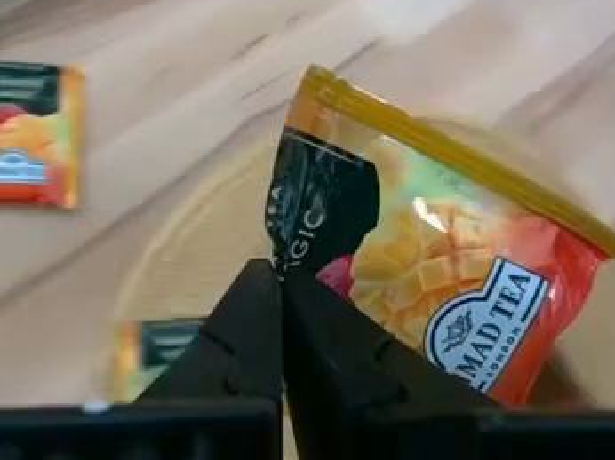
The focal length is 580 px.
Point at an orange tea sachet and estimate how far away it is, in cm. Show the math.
Pixel: (16, 100)
Opposite edges: (11, 202), (18, 62)
Apparent size = √((18 − 11)² + (202 − 62)²) = 140 px
Actual size ≈ 7.4 cm
Depth = focal length × actual size / apparent size = 580 × 7.4 / 140 = 30.7 cm
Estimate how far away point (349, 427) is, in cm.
6.4
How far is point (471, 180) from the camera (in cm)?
10.8
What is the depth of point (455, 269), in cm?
10.9
